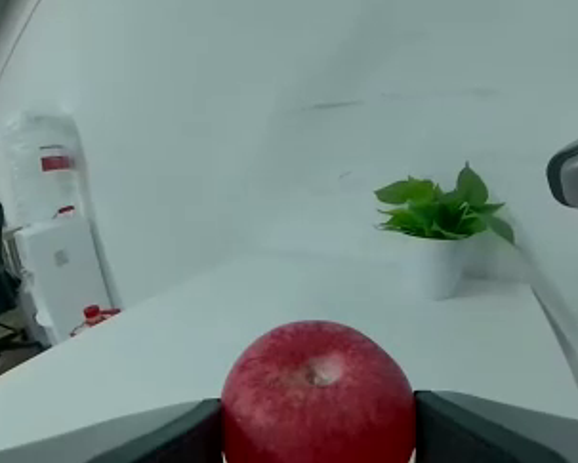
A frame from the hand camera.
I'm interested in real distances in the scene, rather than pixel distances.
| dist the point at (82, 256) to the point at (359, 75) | 49.7 inches |
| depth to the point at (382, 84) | 18.8 inches |
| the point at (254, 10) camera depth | 22.3 inches |
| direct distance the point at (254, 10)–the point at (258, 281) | 23.1 inches |
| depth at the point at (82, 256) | 44.1 inches |
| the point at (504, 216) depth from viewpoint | 16.2 inches |
